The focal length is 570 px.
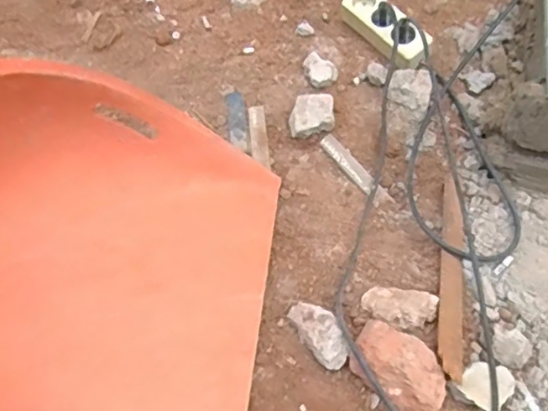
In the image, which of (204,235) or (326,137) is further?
(326,137)

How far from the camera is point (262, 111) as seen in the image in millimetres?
852

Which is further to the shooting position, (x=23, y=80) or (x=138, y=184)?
(x=138, y=184)

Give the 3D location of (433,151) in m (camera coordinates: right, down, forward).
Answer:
(0.233, -0.079, 0.832)

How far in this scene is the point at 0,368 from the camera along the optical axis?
0.617 metres

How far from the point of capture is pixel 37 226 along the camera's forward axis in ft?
2.271

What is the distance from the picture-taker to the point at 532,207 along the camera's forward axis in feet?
2.546

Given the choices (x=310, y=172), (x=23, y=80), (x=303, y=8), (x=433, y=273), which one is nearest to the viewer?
(x=23, y=80)

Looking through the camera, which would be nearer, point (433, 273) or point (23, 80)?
point (23, 80)

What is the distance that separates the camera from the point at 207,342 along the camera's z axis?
65.6cm

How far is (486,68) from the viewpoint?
2.890 feet

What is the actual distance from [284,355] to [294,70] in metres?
0.447

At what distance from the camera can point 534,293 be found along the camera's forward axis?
2.280 feet

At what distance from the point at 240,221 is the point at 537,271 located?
386 millimetres

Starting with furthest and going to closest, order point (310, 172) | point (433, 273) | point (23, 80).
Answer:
point (310, 172) > point (433, 273) > point (23, 80)

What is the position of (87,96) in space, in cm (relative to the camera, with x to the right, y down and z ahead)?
(-22.0, -12.8, 69.4)

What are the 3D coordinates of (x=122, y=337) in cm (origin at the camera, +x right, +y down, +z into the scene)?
(-17.1, 15.0, 65.9)

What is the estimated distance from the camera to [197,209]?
0.724m

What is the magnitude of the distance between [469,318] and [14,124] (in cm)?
56.9

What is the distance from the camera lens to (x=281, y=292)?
2.345 ft

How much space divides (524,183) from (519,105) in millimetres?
118

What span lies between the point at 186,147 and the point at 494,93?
0.463m

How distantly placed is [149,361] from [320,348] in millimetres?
191
